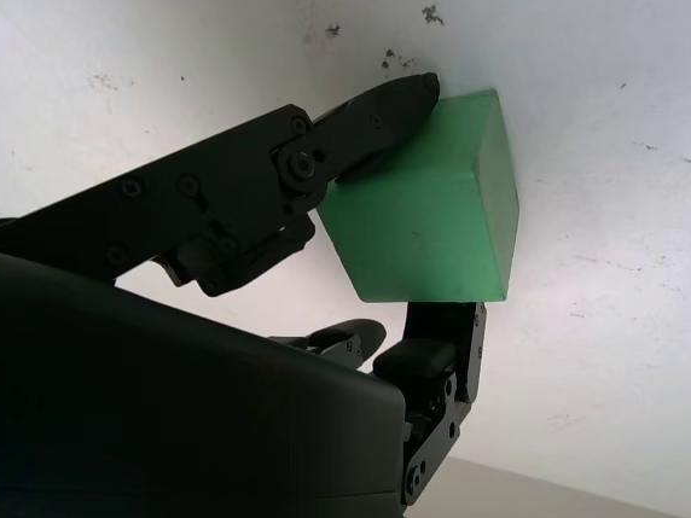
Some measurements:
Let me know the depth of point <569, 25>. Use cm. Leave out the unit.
12.6
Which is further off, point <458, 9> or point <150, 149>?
point <150, 149>
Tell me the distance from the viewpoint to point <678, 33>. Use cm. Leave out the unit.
12.0
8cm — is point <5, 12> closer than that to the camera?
no
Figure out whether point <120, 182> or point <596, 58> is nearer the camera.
point <120, 182>
